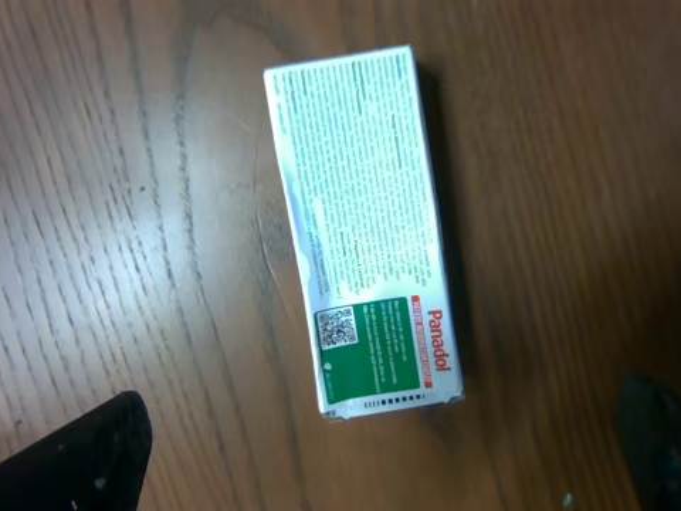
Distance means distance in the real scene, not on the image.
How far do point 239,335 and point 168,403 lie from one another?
4.3cm

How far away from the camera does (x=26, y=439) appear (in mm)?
206

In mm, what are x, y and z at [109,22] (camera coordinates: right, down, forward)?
(-91, -93, 188)

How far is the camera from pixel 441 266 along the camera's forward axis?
159 mm

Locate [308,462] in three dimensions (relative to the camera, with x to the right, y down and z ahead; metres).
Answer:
(-0.013, 0.086, 0.193)

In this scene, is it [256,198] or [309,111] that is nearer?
[309,111]

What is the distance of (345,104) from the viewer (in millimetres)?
158

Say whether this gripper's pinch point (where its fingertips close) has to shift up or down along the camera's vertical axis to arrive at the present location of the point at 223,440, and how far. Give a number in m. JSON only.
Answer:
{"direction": "down", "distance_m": 0.043}

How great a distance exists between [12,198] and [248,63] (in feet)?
0.373

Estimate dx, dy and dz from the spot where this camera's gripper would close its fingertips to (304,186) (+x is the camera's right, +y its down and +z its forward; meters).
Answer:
(-0.018, -0.058, 0.066)

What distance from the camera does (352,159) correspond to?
0.523ft

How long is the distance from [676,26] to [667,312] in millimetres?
109

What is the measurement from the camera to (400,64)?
0.154 m

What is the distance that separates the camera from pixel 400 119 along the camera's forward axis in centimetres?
15.6

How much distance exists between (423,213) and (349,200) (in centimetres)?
2.6

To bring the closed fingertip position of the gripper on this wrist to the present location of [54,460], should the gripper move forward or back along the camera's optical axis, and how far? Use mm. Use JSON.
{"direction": "back", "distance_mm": 22}

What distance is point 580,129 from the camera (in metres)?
0.170

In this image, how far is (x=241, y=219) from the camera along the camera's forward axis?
7.41 inches

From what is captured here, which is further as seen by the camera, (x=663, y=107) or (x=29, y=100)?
(x=29, y=100)

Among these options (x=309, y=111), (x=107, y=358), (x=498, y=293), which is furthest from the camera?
(x=107, y=358)

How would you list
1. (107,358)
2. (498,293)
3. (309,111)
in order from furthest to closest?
(107,358) > (498,293) > (309,111)

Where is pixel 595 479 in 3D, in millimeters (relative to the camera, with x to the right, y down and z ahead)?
(104, 91, 180)

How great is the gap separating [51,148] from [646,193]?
23.8 cm

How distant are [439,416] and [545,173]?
4.16 inches

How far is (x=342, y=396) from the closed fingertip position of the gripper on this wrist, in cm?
7.2

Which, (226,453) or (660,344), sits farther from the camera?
(226,453)

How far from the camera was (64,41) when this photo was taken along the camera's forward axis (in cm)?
19.1
